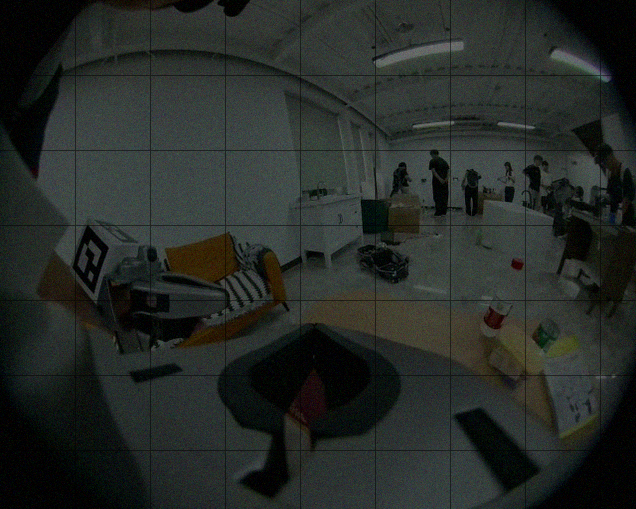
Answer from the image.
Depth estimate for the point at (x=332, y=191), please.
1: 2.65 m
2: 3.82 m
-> 1
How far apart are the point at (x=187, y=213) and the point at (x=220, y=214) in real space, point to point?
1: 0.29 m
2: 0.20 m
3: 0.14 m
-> 1
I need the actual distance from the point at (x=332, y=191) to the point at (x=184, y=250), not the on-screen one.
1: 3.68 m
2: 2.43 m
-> 2
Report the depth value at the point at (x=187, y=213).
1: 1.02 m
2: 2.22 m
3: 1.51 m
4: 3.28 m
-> 1
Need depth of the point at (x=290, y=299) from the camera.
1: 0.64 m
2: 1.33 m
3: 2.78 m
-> 2
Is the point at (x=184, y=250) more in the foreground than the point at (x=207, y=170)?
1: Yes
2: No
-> 1
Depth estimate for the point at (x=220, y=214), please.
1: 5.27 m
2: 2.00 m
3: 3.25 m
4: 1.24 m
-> 4
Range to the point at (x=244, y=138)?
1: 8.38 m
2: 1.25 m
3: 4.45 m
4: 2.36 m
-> 2
